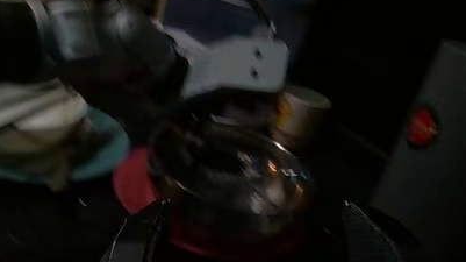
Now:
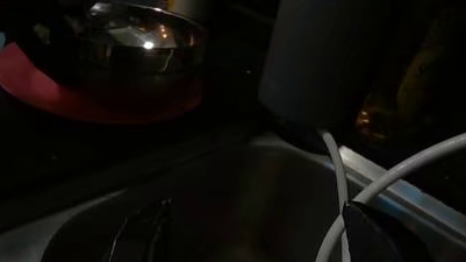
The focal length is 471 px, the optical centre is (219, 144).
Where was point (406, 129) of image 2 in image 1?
out of view
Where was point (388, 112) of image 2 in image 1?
out of view
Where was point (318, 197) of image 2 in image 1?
out of view
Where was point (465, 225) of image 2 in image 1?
out of view
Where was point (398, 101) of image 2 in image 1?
out of view
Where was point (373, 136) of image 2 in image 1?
out of view
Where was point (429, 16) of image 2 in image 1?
out of view
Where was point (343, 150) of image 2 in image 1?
out of view
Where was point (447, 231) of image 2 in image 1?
out of view
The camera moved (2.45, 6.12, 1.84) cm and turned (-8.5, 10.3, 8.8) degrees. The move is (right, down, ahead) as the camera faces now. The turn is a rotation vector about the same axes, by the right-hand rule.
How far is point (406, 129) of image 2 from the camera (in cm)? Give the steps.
Match in image 1: out of view, so can't triangulate
Depth ≈ 52.4 cm
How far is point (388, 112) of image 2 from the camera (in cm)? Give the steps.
Match in image 1: out of view, so can't triangulate
Depth ≈ 51.2 cm
